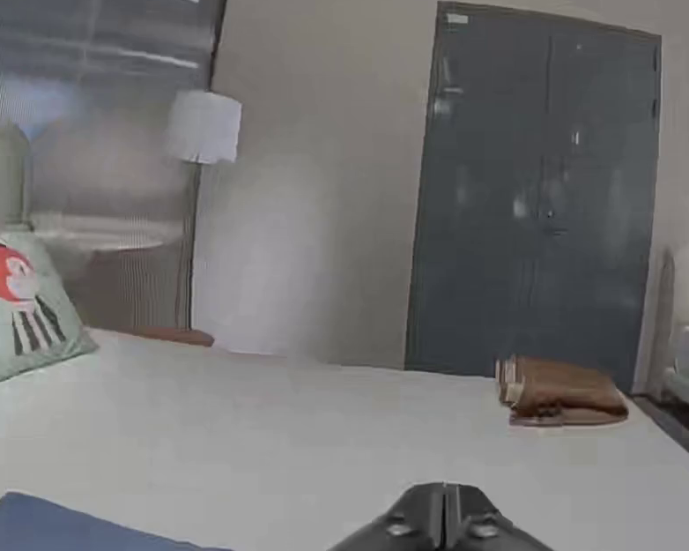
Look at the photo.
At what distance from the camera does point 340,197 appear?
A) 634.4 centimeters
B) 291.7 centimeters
B)

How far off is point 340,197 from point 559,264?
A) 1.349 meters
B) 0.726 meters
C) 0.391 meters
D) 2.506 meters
A)

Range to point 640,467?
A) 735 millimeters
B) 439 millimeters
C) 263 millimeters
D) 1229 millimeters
A)

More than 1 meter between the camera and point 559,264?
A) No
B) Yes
B)

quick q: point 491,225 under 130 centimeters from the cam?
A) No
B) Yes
A)

